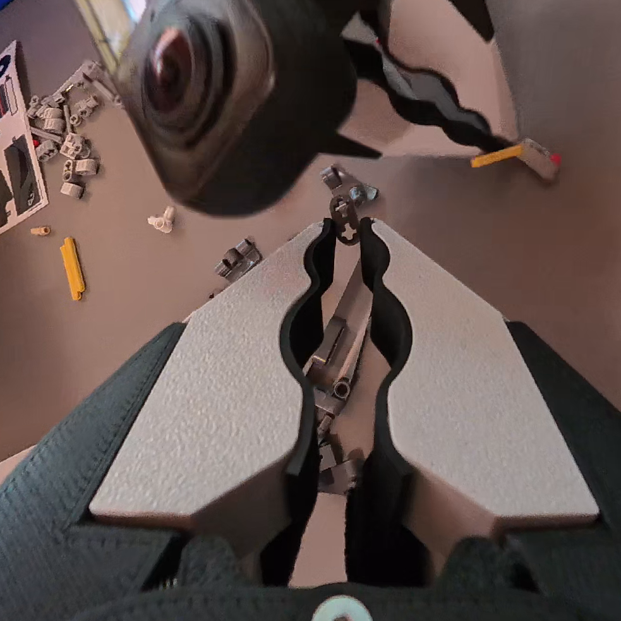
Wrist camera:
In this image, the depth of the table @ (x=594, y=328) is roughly 0.206 metres.
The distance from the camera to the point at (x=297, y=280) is 0.107 metres.
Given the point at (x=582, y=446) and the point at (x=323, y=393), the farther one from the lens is the point at (x=323, y=393).
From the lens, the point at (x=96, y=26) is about 0.108 metres away.
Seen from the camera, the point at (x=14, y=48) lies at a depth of 0.392 metres.
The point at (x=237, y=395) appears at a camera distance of 0.082 metres.
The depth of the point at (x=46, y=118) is 0.361 metres.
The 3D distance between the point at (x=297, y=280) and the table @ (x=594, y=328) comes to 0.159 metres.
